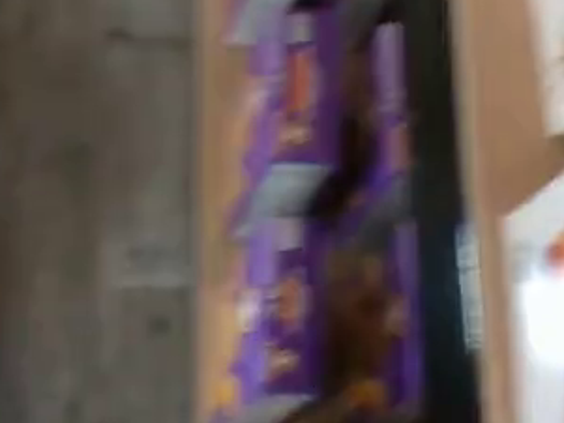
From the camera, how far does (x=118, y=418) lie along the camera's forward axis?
42.11 inches

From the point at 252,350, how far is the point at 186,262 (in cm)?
29.1

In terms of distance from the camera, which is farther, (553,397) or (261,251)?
(261,251)

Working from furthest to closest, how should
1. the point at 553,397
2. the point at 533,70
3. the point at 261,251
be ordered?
the point at 261,251, the point at 533,70, the point at 553,397

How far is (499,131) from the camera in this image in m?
0.41

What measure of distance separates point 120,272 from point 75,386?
0.384 feet

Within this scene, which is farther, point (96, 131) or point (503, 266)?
point (96, 131)

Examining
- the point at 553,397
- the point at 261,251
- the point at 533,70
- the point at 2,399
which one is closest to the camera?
the point at 553,397

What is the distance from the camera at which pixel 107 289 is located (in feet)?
3.63

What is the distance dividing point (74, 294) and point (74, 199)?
0.318 ft

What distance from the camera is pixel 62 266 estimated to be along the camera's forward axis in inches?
43.55

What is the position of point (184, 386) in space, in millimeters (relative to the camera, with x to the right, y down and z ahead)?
(-92, 166, 1092)

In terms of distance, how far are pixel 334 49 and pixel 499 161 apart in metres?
0.54

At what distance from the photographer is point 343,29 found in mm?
1121

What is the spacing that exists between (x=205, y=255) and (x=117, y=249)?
0.10 meters

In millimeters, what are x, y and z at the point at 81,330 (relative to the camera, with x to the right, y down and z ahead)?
(-188, 112, 1090)

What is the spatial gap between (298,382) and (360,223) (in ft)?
0.74

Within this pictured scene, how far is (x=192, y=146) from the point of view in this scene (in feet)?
3.86

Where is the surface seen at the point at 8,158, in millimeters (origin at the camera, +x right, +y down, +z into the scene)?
(-266, -52, 1132)

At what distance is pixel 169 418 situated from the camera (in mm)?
1079

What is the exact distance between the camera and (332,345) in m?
1.07

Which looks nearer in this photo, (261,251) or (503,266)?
(503,266)

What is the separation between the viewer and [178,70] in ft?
3.94
